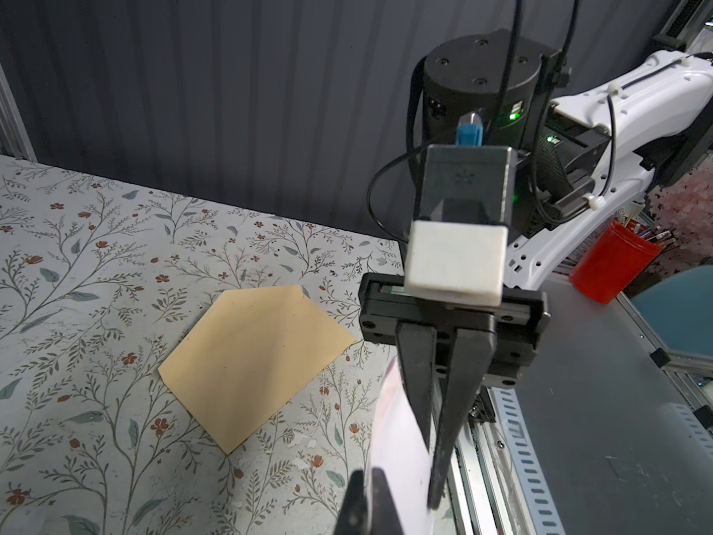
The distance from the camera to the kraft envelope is 0.45 metres.
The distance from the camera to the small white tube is 0.25 metres.
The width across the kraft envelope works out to 0.15 metres.
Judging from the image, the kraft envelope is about 0.22 metres long.
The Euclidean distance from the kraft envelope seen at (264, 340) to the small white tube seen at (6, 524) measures 0.26 metres.
